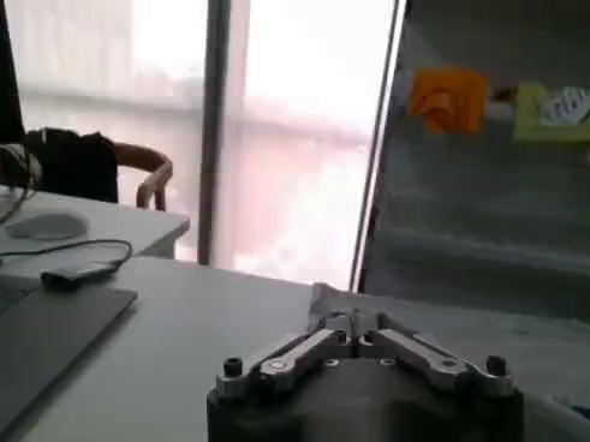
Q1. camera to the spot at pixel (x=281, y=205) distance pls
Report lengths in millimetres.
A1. Roughly 1712 millimetres.

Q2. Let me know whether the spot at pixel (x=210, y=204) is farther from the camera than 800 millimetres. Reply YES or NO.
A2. YES.

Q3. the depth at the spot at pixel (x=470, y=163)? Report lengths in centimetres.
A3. Roughly 132 centimetres.

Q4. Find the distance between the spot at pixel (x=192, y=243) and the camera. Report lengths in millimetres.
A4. Roughly 1865 millimetres.

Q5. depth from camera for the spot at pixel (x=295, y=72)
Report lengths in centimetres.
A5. Roughly 156 centimetres.

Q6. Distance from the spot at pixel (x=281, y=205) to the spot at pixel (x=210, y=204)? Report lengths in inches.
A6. Roughly 13 inches.

